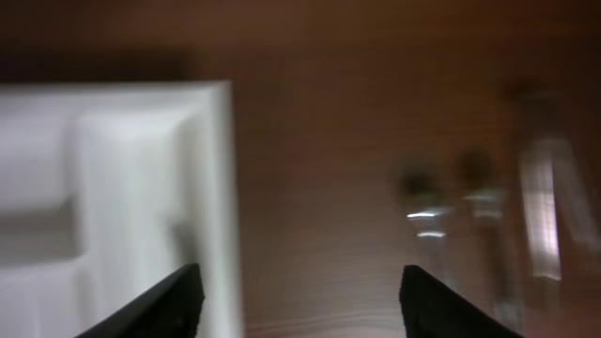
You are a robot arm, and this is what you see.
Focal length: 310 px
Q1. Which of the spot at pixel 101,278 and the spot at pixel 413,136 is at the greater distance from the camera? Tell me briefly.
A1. The spot at pixel 413,136 is the farther one.

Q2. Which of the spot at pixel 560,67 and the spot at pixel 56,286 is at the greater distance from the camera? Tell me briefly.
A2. The spot at pixel 560,67 is the farther one.

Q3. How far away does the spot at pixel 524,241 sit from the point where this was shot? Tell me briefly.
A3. 30.6 cm, roughly.

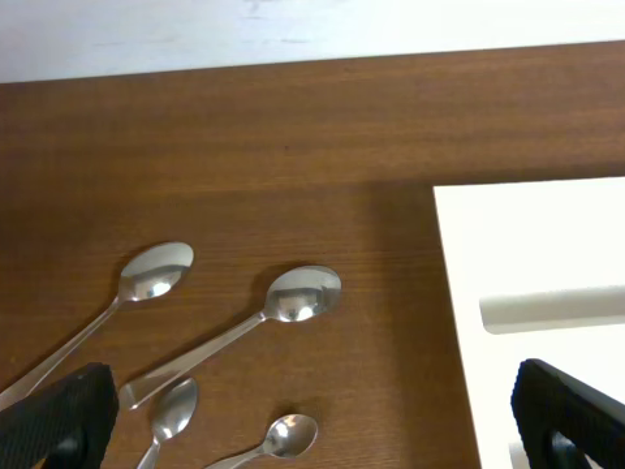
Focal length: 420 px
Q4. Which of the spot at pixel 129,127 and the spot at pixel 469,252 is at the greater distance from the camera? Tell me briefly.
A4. The spot at pixel 129,127 is the farther one.

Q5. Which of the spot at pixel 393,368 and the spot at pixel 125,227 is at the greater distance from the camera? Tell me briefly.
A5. The spot at pixel 125,227 is the farther one.

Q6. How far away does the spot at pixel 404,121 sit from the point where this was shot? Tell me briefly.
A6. 41.0 cm, roughly.

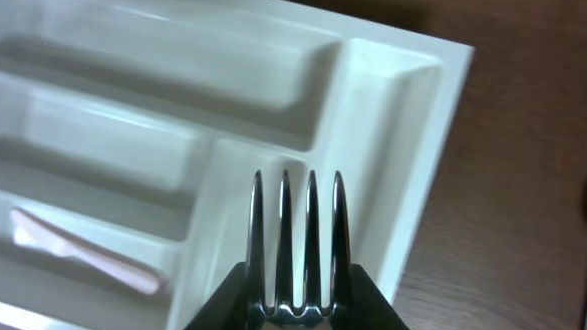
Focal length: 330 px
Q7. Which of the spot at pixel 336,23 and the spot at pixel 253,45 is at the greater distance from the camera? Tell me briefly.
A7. The spot at pixel 253,45 is the farther one.

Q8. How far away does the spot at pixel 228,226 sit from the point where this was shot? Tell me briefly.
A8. 32.0 cm, roughly.

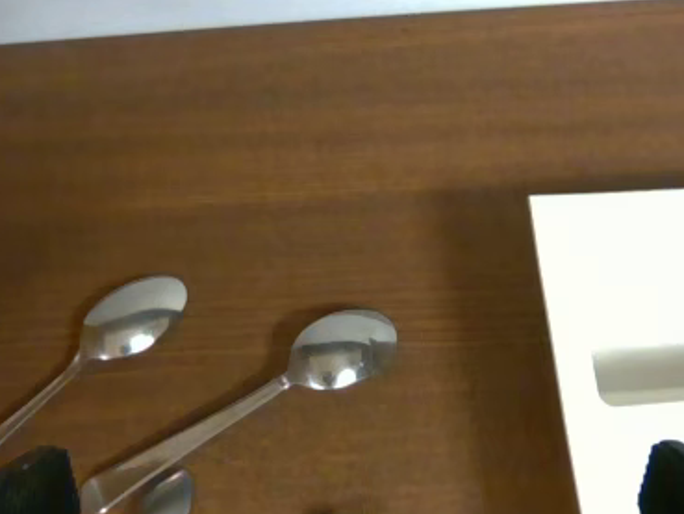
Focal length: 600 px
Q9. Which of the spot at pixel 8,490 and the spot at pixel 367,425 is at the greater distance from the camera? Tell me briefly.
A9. The spot at pixel 367,425 is the farther one.

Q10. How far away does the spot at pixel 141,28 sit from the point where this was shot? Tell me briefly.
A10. 44.6 cm, roughly.

